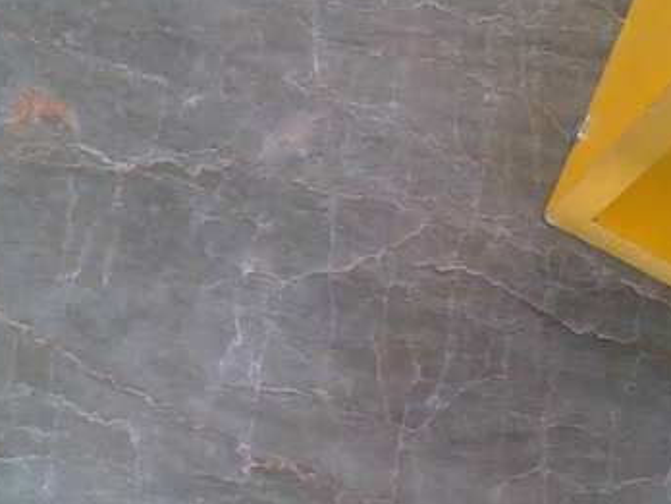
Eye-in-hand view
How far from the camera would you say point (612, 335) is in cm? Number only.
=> 24.1
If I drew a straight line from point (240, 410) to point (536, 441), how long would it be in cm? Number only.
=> 9.1
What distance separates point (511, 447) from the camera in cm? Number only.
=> 22.4
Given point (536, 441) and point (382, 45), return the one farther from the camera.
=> point (382, 45)
